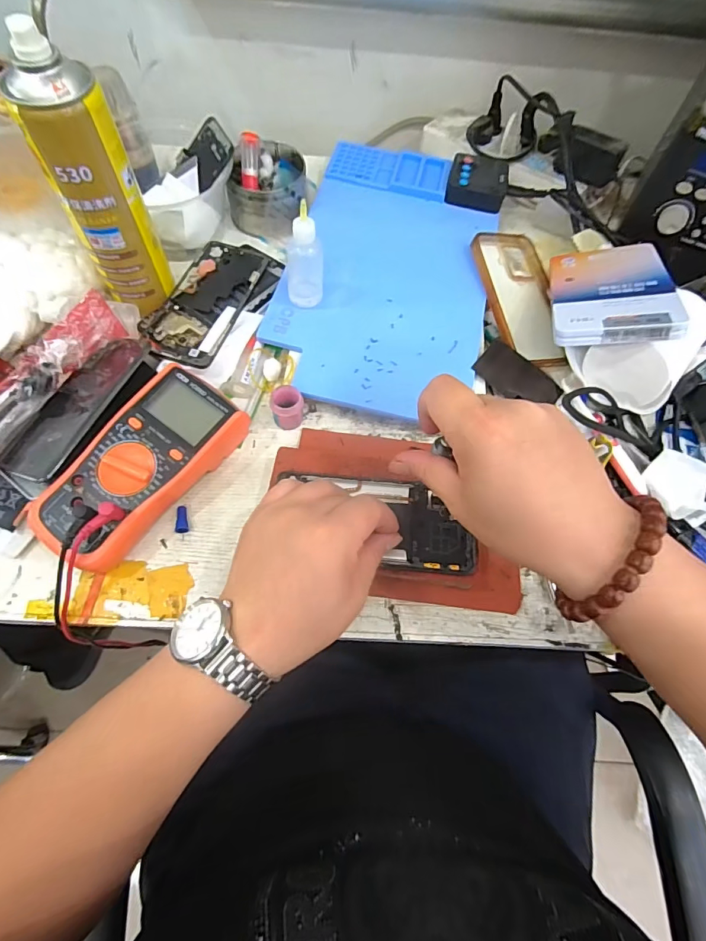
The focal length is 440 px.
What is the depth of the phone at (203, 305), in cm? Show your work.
Edge pixels: (258, 250), (164, 359)
Actual span across the view ≈ 15.0 cm
Span in pixels = sqrt((258 - 164)^2 + (359 - 250)^2) = 144 px
Depth = focal length * actual span / span in pixels = 440 * 15.0 / 144 = 45.8 cm
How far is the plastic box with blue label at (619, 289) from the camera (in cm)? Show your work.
Edge pixels: (549, 299), (681, 300)
Actual span across the view ≈ 13.1 cm
Span in pixels = sqrt((681 - 549)^2 + (300 - 299)^2) = 132 px
Depth = focal length * actual span / span in pixels = 440 * 13.1 / 132 = 43.7 cm
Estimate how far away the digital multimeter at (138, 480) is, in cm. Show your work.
Edge pixels: (54, 553), (217, 391)
Actual span across the view ≈ 19.7 cm
Span in pixels = sqrt((217 - 54)^2 + (553 - 391)^2) = 230 px
Depth = focal length * actual span / span in pixels = 440 * 19.7 / 230 = 37.7 cm
